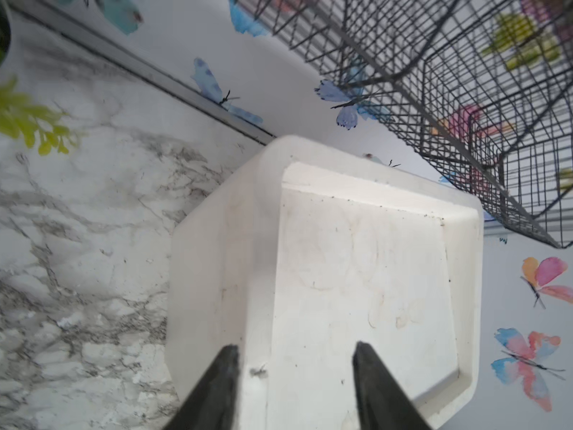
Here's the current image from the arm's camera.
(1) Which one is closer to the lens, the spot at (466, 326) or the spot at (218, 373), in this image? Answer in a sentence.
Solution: The nearer one is the spot at (218, 373).
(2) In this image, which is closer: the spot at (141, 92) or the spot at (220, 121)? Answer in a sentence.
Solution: The nearer one is the spot at (141, 92).
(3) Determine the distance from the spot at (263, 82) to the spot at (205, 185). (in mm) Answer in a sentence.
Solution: That's roughly 174 mm.
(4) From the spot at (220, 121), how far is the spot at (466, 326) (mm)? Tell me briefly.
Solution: About 430 mm.
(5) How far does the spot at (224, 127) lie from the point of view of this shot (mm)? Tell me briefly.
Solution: Approximately 413 mm.
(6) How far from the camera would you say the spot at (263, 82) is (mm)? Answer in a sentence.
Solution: That's 377 mm.
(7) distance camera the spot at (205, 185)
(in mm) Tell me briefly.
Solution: About 382 mm.
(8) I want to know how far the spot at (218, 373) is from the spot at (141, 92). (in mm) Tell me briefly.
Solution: Looks like 392 mm.
